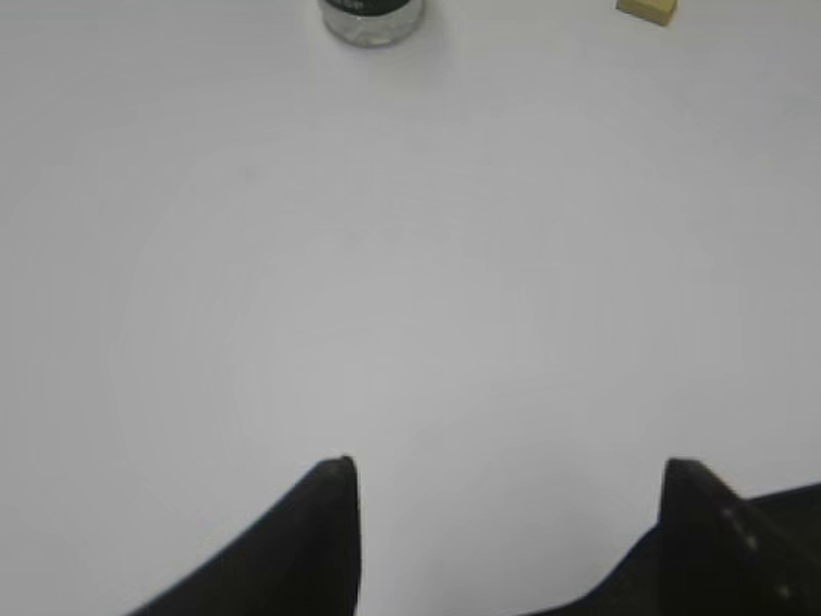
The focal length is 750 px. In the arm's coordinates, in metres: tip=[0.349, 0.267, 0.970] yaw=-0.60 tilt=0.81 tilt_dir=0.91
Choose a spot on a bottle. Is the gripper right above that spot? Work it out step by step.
Bottle: at (370, 6)
Going straight down, the gripper lands at: (465, 614)
Gap right in the image ≈ -0.058 m
Gap up in the image ≈ 0.294 m
Image right, in the arm's axes = (cos(yaw), sin(yaw)) = (cos(-0.60), sin(-0.60)) = (0.825, -0.565)
Image up, in the arm's axes = (-sin(yaw), cos(yaw)) = (0.565, 0.825)
Move = gap right × image right + gap up × image up = -0.058 × (0.825, -0.565) + 0.294 × (0.565, 0.825) = (0.118, 0.275) m
New position = tip + move = (0.349, 0.267) + (0.118, 0.275) = (0.467, 0.542) m
Length of the move = √(0.118² + 0.275²) = 0.299 m
Lined up (within 0.02 m)? 0.299 ≥ 0.02, so no
